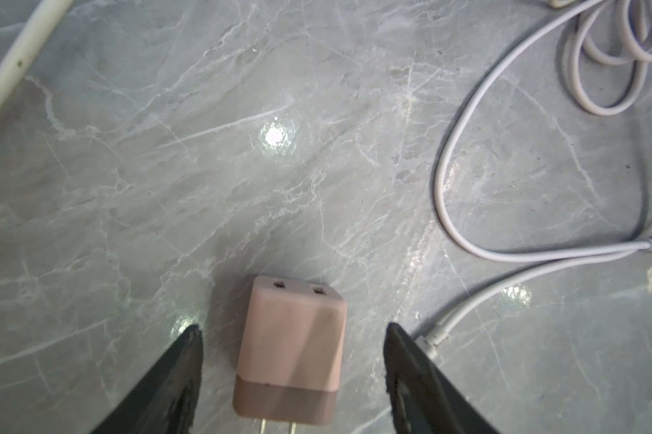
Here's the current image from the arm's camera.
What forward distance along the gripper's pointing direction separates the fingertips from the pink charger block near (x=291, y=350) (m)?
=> 0.007 m.
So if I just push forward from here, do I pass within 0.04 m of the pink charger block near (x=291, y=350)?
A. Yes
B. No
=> A
